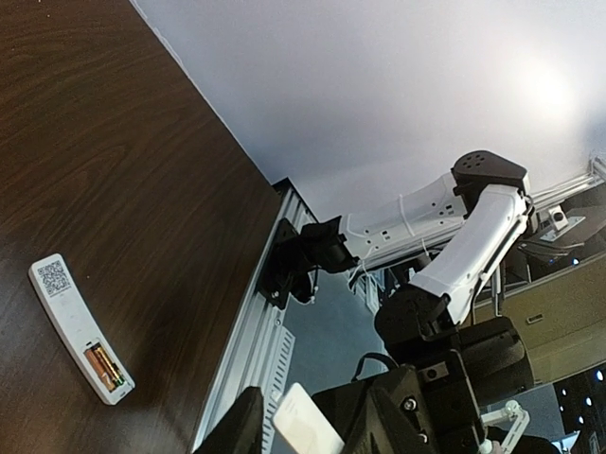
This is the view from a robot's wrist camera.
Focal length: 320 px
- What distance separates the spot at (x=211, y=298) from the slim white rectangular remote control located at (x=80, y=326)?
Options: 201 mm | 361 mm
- 201 mm
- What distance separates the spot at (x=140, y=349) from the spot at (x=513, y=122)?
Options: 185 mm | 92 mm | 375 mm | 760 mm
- 760 mm
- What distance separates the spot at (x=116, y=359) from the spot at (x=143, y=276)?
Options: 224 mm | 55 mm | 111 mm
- 111 mm
